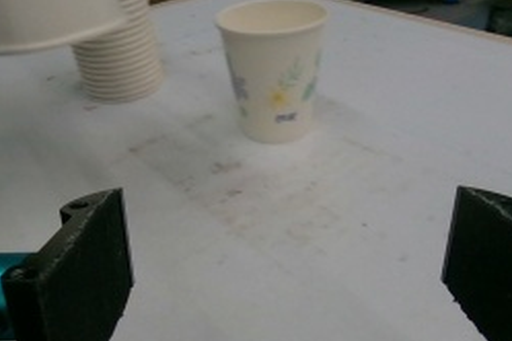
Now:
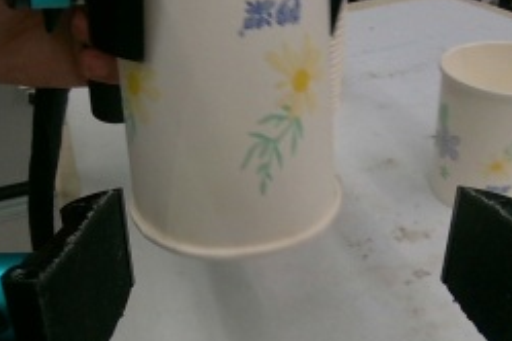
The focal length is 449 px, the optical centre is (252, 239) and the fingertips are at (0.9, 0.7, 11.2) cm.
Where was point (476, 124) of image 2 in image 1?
[252, 64]
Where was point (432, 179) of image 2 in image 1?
[240, 122]
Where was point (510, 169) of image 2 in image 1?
[289, 98]
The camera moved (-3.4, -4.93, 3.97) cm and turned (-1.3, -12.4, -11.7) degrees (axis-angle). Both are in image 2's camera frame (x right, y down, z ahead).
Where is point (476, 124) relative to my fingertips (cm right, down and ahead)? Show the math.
Match in image 1: (252, 64)
Lens distortion: small
Corrected for the turn = (252, 64) rotated by (1.3, 12.4, 11.7) degrees = (389, 60)
Shift in x = 389 - 476 = -87 px
Pixels from centre = 389 - 252 = 137 px
Depth = (focal length * move right - pixels from centre * move ahead) / shift = (449 * (-3.4) - 137 * 3.97) / (-87) = (-1526.6 - 543.89) / (-87) = -2070.49 / (-87) = 23.8 cm
Right of the camera = (x - centre x) * depth / focal length = (476 - 252) * 23.8 / 449 = 11.9 cm
Down from the camera = (y - centre y) * depth / focal length = (124 - 239) * 23.8 / 449 = -6.1 cm
Offset = (right, down, depth) - fingertips = (11.9, -6.1, 23.8) - (0.9, 0.7, 11.2) = (11.0, -6.8, 12.6) cm
Is that point where the fingertips would close? no
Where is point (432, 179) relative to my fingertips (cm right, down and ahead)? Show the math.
Match in image 1: (240, 122)
Lens distortion: small
Corrected for the turn = (240, 122) rotated by (1.3, 12.4, 11.7) degrees = (364, 118)
Shift in x = 364 - 432 = -68 px
Pixels from centre = 364 - 252 = 112 px
Depth = (focal length * move right - pixels from centre * move ahead) / shift = (449 * (-3.4) - 112 * 3.97) / (-68) = (-1526.6 - 444.64) / (-68) = -1971.24 / (-68) = 29.0 cm
Right of the camera = (x - centre x) * depth / focal length = (432 - 252) * 29.0 / 449 = 11.6 cm
Down from the camera = (y - centre y) * depth / focal length = (179 - 239) * 29.0 / 449 = -3.9 cm
Offset = (right, down, depth) - fingertips = (11.6, -3.9, 29.0) - (0.9, 0.7, 11.2) = (10.7, -4.6, 17.8) cm
Is that point where the fingertips would close? no
